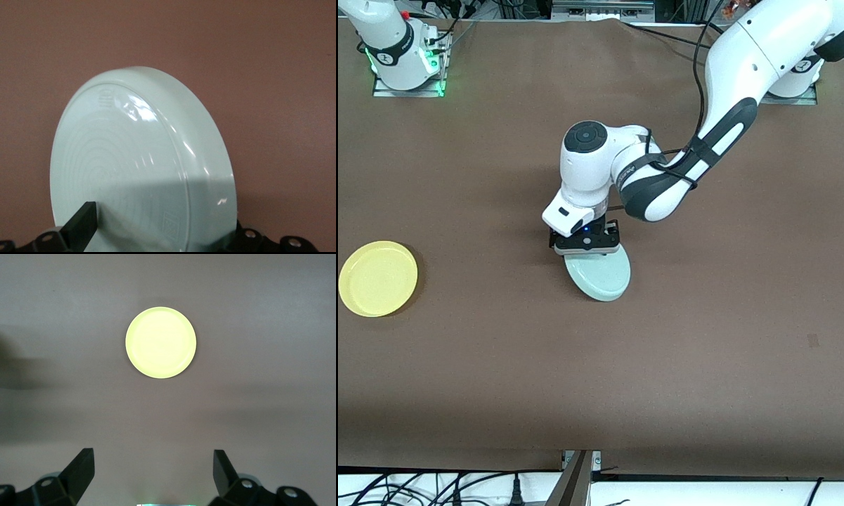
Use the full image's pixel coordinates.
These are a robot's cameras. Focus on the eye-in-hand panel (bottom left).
[request] How much approach distance remains between the fingertips and the yellow plate at (160, 342)? Answer in a sentence.
[reply] I'd say 15.5 inches.
[request] Quick one: in the hand's frame, is the yellow plate at (160, 342) up or down from the tool line, and how far? Tell me briefly.
[reply] Roughly 4.7 inches up.
